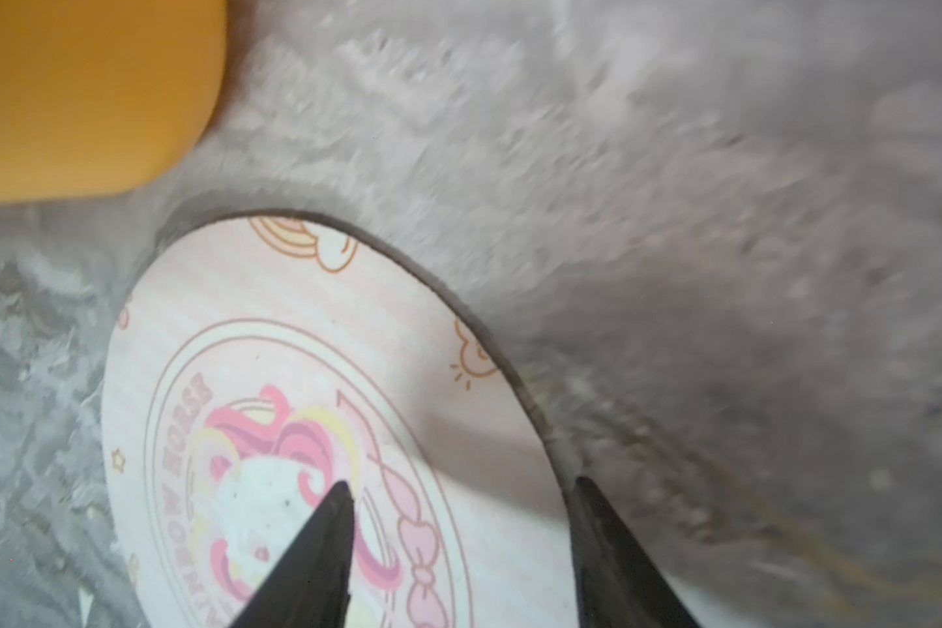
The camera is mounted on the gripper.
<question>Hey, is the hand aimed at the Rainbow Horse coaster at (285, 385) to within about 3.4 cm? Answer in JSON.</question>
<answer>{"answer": false}</answer>
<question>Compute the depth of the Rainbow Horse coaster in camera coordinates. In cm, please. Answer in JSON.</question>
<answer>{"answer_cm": 12.8}</answer>
